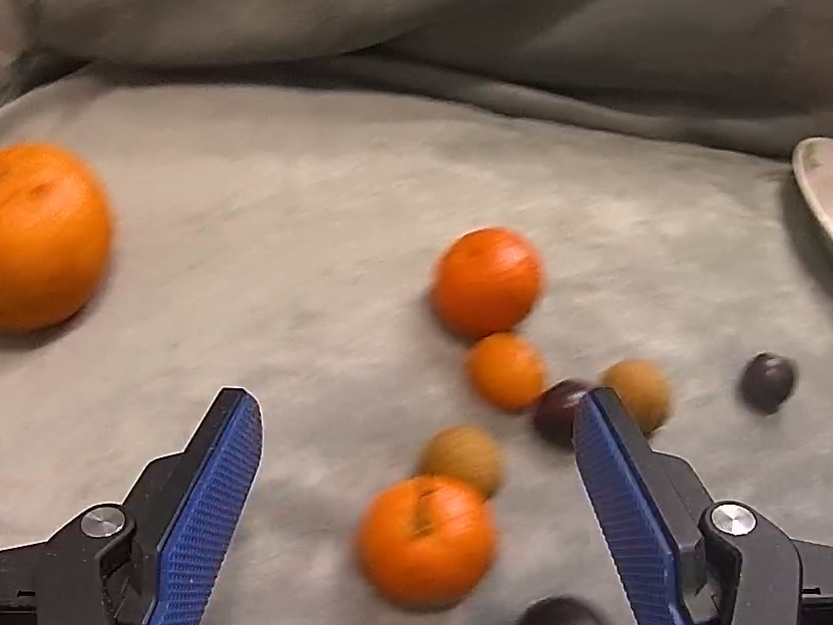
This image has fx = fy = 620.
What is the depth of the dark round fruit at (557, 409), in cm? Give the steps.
Actual span ≈ 2.2 cm
Edges: (548, 442), (567, 379)
Span in pixels = √((567 − 548)² + (442 − 379)²) = 66 px
Distance from the camera = focal length × actual span / span in pixels = 620 × 2.2 / 66 = 20.7 cm
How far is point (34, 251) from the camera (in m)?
0.170
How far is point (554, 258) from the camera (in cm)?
26.8
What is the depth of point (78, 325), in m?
0.197
